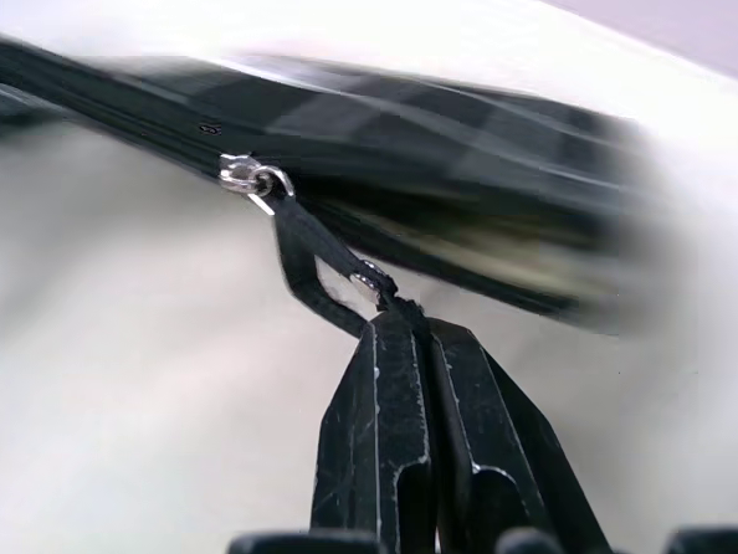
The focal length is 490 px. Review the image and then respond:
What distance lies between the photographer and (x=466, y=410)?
0.064 metres

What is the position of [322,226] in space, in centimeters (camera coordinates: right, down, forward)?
(-1.0, -1.1, 10.6)

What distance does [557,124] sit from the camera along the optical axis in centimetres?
18.0

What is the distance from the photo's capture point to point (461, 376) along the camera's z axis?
69 millimetres

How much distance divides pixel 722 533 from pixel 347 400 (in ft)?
0.146

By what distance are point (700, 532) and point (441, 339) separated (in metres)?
0.039

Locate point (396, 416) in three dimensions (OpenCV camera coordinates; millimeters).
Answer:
(4, 18, 62)

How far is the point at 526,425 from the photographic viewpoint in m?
0.064

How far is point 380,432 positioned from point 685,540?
3.4cm

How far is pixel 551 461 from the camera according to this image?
0.061 m

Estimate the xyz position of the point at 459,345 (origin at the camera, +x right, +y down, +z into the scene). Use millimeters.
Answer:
(14, 11, 76)

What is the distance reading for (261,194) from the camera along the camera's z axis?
0.366ft

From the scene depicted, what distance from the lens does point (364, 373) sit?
70mm

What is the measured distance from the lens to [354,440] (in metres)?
0.061

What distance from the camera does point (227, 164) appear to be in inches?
4.48
